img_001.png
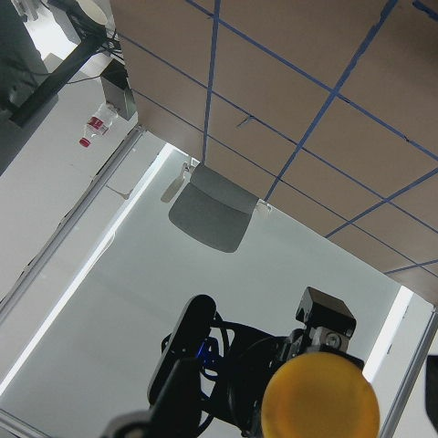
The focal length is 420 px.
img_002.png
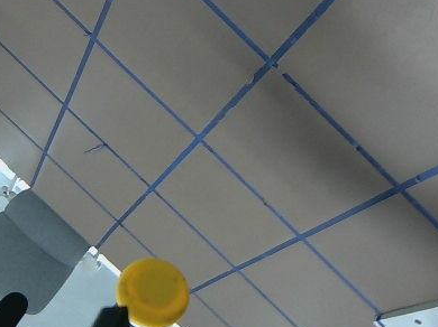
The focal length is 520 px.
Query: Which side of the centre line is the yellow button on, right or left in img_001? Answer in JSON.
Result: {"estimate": "right"}
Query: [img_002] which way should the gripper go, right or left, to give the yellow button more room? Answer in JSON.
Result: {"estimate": "right"}
